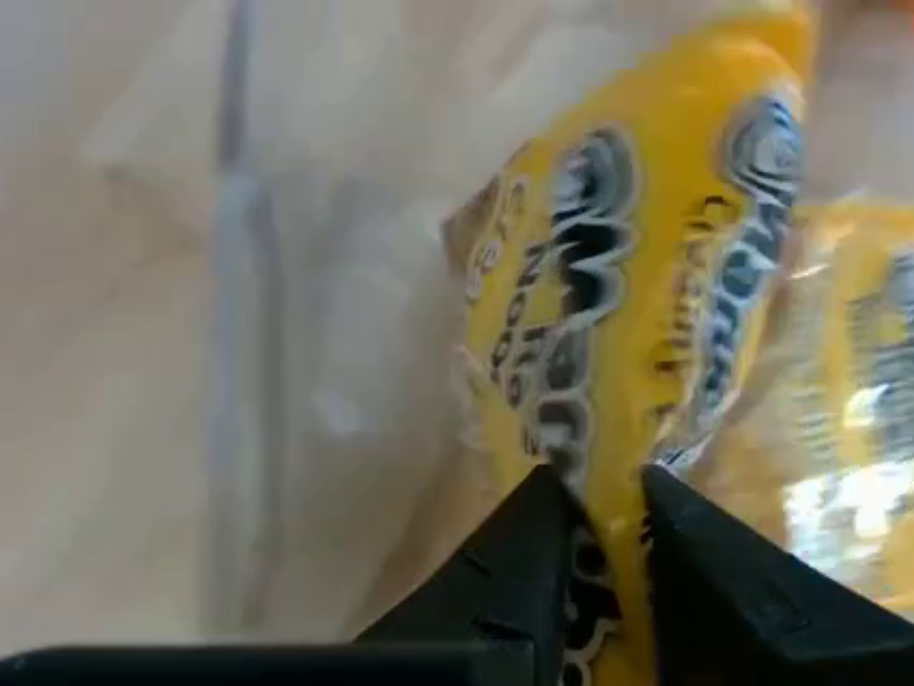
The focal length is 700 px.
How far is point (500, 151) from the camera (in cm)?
22.6
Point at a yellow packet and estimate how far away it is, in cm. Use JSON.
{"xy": [616, 244], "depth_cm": 9.8}
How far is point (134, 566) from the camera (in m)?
0.178
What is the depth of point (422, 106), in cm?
21.9
